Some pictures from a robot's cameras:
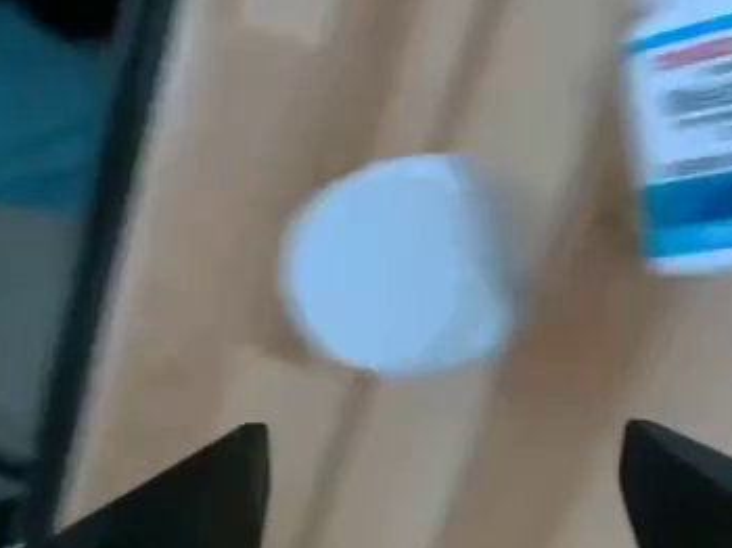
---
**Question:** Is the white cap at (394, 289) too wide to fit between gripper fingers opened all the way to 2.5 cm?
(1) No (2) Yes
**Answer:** 2

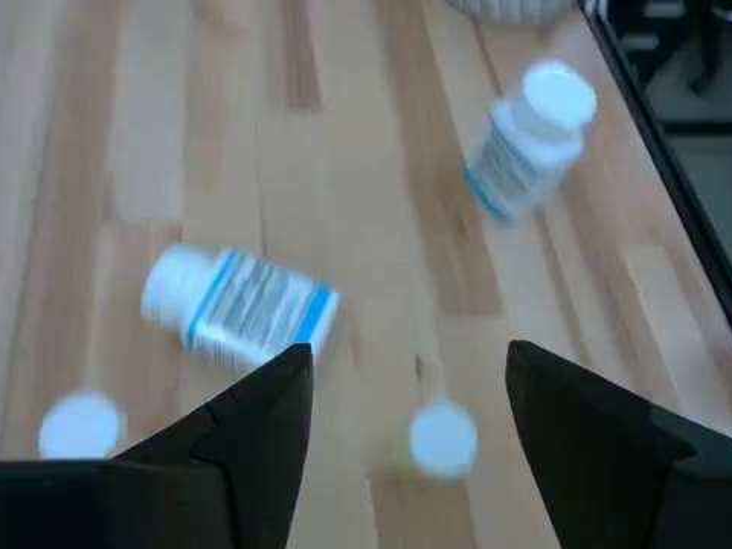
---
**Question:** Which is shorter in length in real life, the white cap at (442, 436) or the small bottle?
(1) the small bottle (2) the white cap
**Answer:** 2

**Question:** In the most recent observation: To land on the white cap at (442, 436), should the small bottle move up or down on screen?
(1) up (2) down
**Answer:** 2

